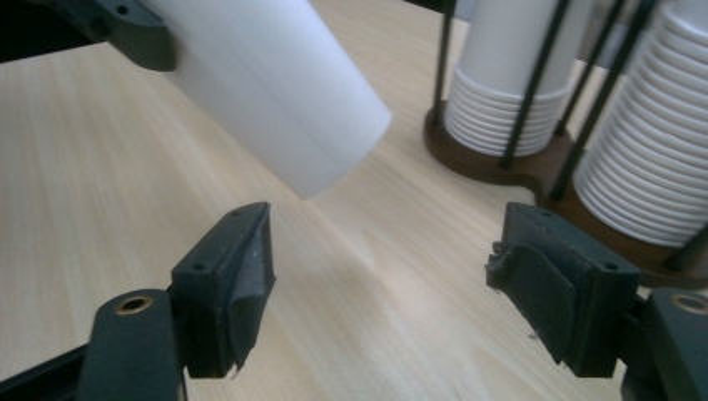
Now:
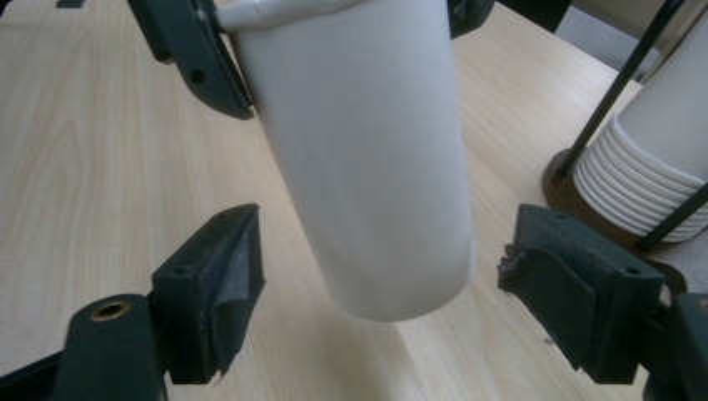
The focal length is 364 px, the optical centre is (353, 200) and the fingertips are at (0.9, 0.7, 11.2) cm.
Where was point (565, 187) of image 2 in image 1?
[439, 134]
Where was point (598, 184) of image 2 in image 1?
[460, 123]
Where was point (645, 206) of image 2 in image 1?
[494, 129]
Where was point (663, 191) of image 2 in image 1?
[501, 113]
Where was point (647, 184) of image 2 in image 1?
[489, 111]
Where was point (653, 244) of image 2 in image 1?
[510, 160]
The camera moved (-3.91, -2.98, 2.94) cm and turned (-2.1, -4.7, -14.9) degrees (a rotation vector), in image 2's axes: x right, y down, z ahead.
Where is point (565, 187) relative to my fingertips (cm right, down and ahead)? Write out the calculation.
Same point in image 1: (439, 134)
Lens distortion: small
Without the rotation = (439, 134) rotated by (2.1, 4.7, 14.9) degrees = (488, 148)
Disparity in x = 488 − 565 = -77 px
Pixels from centre = 488 − 353 = 135 px
Depth = (focal length × move right − pixels from centre × move ahead) ÷ disparity = (364 × (-3.91) − 135 × 2.94) ÷ (-77) = (-1423.24 − 396.9) ÷ (-77) = -1820.14 ÷ (-77) = 23.6 cm
Right of the camera = (x − centre x) × depth ÷ focal length = (565 − 353) × 23.6 ÷ 364 = 13.7 cm
Down from the camera = (y − centre y) × depth ÷ focal length = (187 − 200) × 23.6 ÷ 364 = -0.8 cm
From the fingertips = (right, down, depth) − fingertips = (13.7, -0.8, 23.6) − (0.9, 0.7, 11.2) = (12.8, -1.5, 12.4) cm
Between the fingers? no
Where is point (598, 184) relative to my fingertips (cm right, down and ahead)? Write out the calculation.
Same point in image 1: (460, 123)
Lens distortion: small
Without the rotation = (460, 123) rotated by (2.1, 4.7, 14.9) degrees = (513, 142)
Disparity in x = 513 − 598 = -85 px
Pixels from centre = 513 − 353 = 160 px
Depth = (focal length × move right − pixels from centre × move ahead) ÷ disparity = (364 × (-3.91) − 160 × 2.94) ÷ (-85) = (-1423.24 − 470.4) ÷ (-85) = -1893.64 ÷ (-85) = 22.3 cm
Right of the camera ≈ 15.2 cm
Down from the camera ≈ -1.0 cm
From the fingertips = (right, down, depth) − fingertips = (15.2, -1.0, 22.3) − (0.9, 0.7, 11.2) = (14.3, -1.7, 11.1) cm
Between the fingers? no
